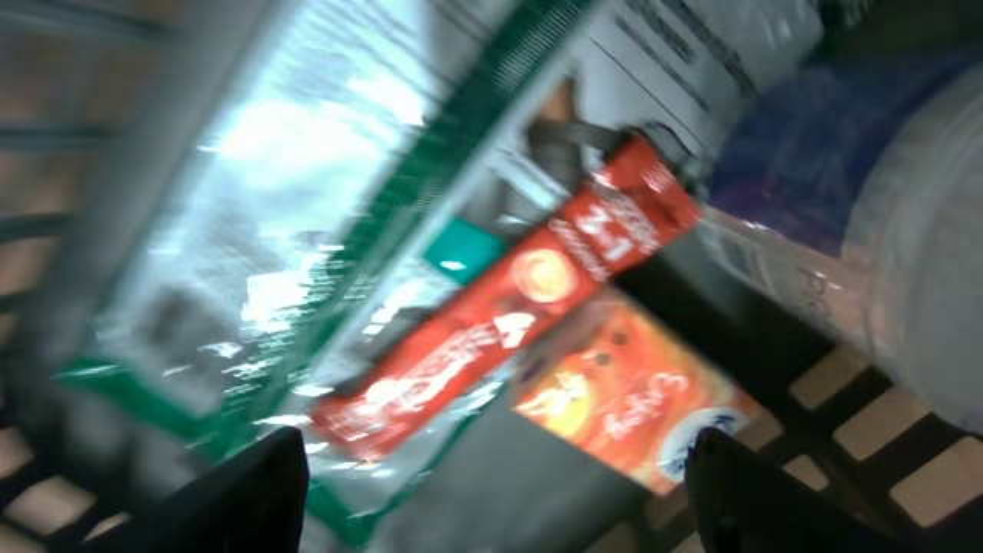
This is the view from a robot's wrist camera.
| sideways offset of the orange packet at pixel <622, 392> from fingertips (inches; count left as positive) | -1.6 |
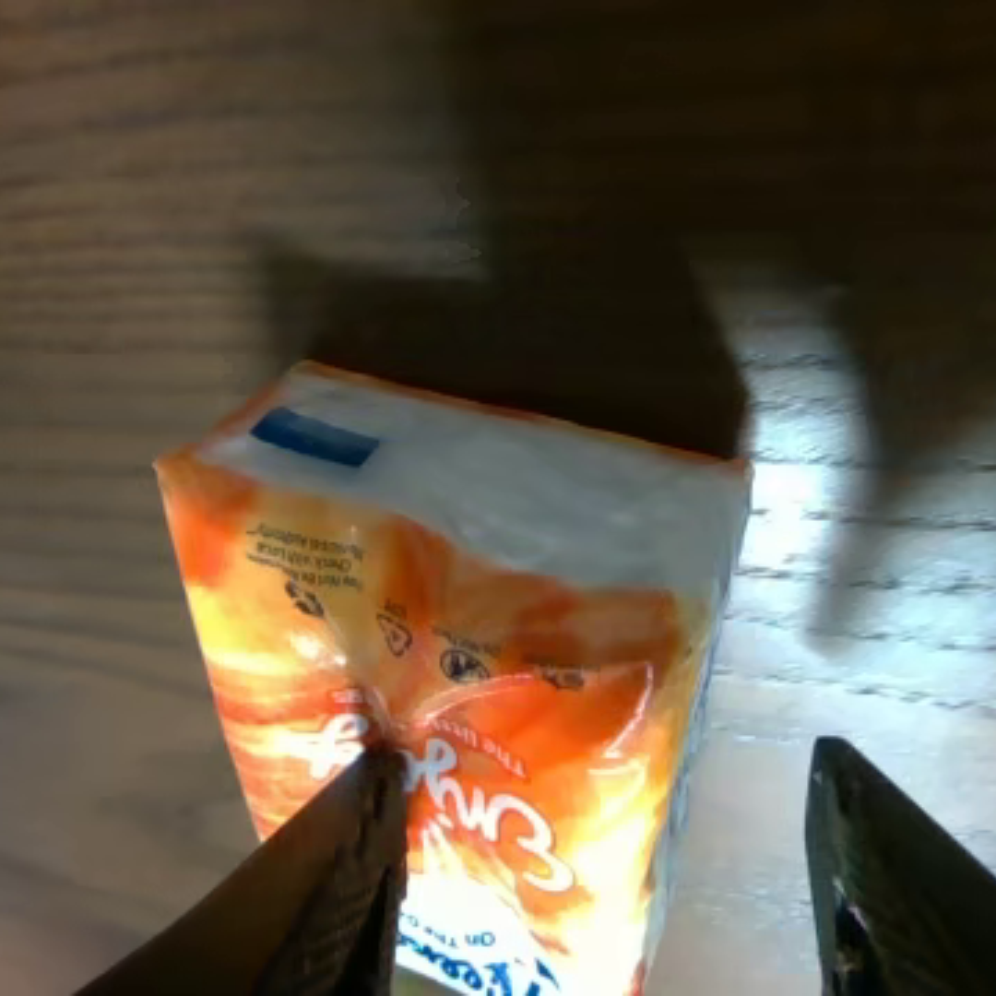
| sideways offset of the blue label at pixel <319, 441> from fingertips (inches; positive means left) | 1.0 |
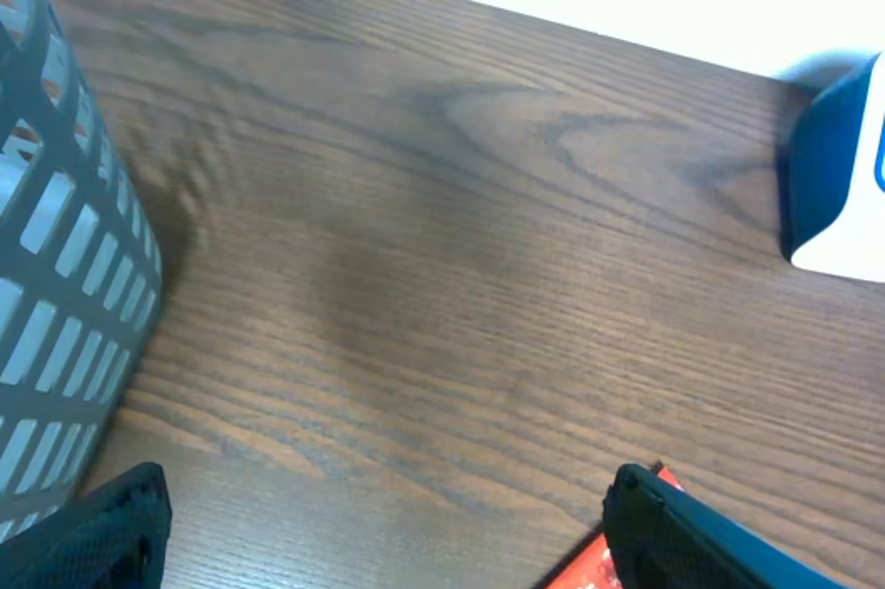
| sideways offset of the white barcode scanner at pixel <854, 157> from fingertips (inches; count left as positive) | -10.6 |
